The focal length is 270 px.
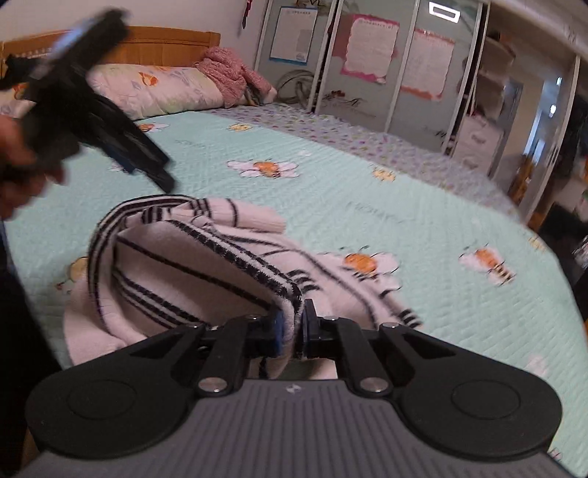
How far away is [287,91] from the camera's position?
7.777ft

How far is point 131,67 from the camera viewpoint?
2.741ft

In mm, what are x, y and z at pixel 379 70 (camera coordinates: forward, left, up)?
(1928, -700, 1446)

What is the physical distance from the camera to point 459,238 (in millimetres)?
530

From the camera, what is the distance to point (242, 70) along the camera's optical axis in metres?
1.330

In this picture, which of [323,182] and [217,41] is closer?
[323,182]

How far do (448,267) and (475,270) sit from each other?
72 mm

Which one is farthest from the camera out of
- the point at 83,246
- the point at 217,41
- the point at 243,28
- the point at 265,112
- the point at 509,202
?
the point at 243,28

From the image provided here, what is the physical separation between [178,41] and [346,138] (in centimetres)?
134.6

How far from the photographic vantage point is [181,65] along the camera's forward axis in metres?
1.464

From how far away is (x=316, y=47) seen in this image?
6.692 ft

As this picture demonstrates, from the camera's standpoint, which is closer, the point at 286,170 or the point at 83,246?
the point at 83,246

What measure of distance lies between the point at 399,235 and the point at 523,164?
168.47 inches

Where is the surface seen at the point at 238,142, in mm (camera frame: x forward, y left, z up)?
(792, 180, 302)

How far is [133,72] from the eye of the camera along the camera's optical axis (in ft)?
2.690

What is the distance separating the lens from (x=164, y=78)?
954 mm

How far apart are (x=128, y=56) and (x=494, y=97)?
2.963m

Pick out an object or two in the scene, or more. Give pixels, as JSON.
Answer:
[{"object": "sweater", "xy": [191, 272]}]
